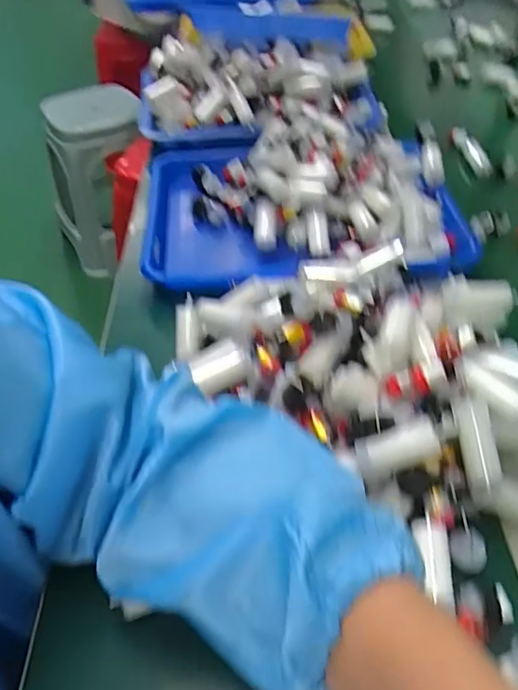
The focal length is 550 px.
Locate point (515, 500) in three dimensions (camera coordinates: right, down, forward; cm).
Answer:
(16.5, 10.0, 35.3)

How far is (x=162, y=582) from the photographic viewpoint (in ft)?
0.884

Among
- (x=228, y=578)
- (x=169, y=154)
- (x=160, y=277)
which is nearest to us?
(x=228, y=578)

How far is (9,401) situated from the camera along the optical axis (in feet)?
0.783

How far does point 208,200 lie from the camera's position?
0.633 m

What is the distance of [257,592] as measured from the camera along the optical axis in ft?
0.787

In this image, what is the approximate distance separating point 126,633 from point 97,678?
0.092ft

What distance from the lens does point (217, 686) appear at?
1.063ft

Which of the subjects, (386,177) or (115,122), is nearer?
(386,177)

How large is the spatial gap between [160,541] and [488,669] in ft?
0.492

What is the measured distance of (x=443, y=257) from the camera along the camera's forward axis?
1.762 ft

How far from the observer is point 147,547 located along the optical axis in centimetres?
26.9

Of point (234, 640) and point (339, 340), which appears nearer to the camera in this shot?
point (234, 640)

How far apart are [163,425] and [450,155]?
2.133ft

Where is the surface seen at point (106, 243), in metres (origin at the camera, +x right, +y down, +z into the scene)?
(-0.519, -0.346, 1.865)

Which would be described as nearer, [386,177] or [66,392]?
[66,392]

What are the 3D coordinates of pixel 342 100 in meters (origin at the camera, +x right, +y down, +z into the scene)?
(0.124, -0.361, 0.809)

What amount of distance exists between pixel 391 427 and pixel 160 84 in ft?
2.133

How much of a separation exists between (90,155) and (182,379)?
5.207ft

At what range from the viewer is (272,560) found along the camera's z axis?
234 millimetres

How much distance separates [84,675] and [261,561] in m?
0.165

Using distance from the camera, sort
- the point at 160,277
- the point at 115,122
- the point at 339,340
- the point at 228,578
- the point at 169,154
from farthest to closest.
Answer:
the point at 115,122
the point at 169,154
the point at 160,277
the point at 339,340
the point at 228,578

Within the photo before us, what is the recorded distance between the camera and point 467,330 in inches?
15.24
